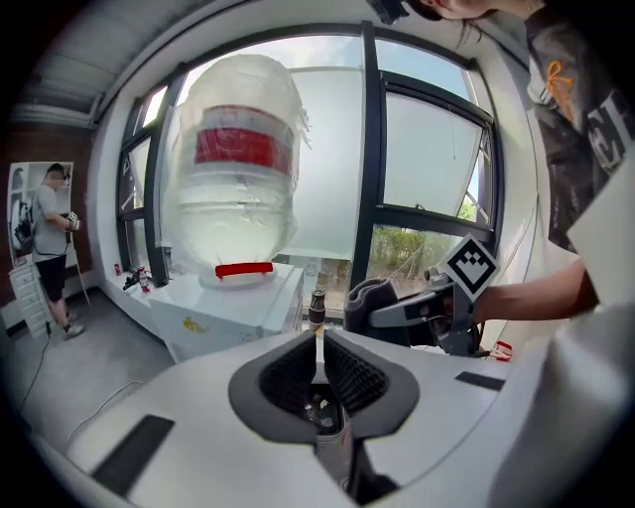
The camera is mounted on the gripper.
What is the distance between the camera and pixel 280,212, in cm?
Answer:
27.6 cm
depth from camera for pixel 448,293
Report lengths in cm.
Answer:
15.9 cm
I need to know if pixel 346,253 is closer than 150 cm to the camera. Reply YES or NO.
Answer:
YES
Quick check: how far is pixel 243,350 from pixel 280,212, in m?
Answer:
0.249 m
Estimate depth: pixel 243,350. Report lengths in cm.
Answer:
6.9 cm
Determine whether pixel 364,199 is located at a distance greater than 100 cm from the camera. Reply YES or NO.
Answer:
NO
